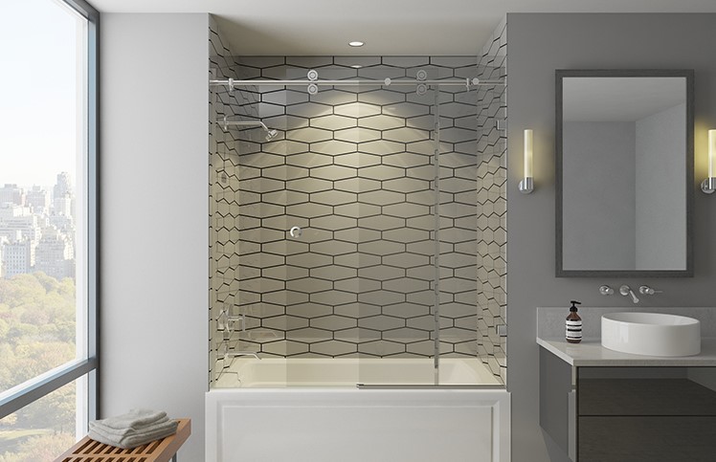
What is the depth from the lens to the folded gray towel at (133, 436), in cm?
282.2
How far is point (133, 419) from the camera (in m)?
2.904
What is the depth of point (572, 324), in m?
3.240
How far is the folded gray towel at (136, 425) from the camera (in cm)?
284.6
